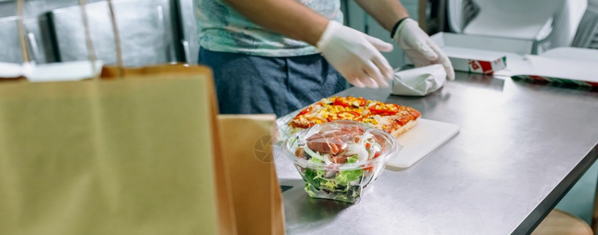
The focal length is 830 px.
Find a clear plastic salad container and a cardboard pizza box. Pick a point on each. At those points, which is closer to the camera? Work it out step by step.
Clear plastic salad container: pixel (340, 157), depth ≈ 143.1 cm
Cardboard pizza box: pixel (480, 51), depth ≈ 237.1 cm
Compare the depths: 143.1 < 237.1
Answer: clear plastic salad container
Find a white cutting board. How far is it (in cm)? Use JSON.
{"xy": [422, 142], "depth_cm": 170.5}
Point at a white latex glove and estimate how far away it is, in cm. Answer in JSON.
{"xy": [356, 56], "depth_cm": 173.9}
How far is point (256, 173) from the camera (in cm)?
121.4
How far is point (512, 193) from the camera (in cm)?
149.2
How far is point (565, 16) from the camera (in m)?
2.501
